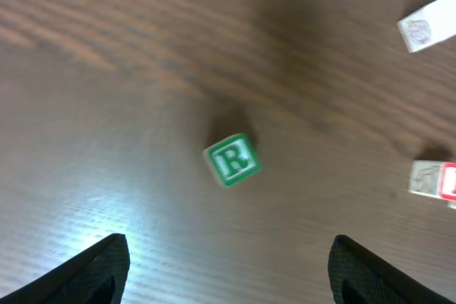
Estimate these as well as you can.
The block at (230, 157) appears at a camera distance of 19.1 centimetres.
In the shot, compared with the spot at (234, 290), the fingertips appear higher.
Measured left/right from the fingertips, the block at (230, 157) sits 0.3 centimetres right.
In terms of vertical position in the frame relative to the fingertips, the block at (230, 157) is further up.
